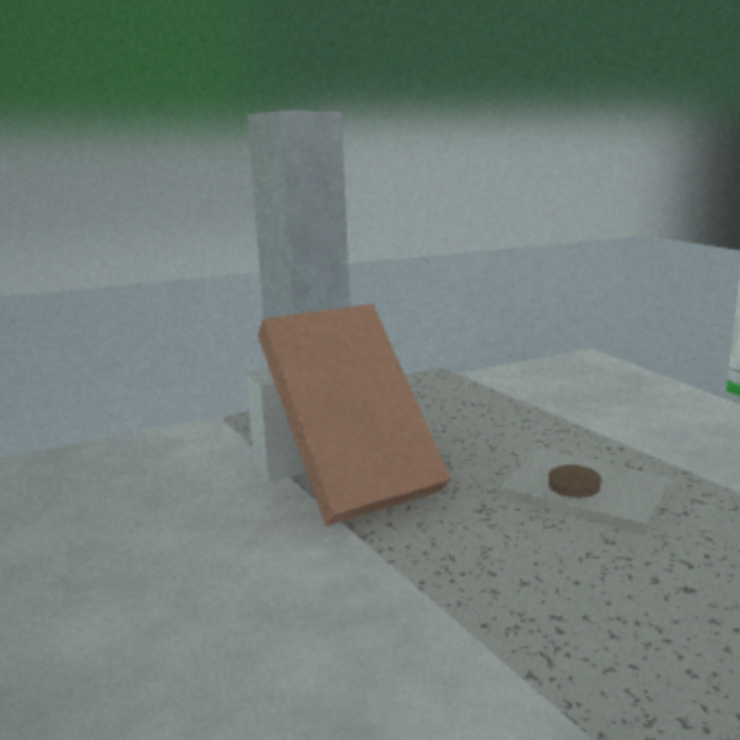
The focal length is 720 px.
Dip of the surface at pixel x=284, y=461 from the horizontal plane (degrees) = 90°
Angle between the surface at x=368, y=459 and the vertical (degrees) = 47°
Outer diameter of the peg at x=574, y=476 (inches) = 1.5 inches
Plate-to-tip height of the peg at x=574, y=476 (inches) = 0.3 inches
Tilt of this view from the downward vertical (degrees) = 72°
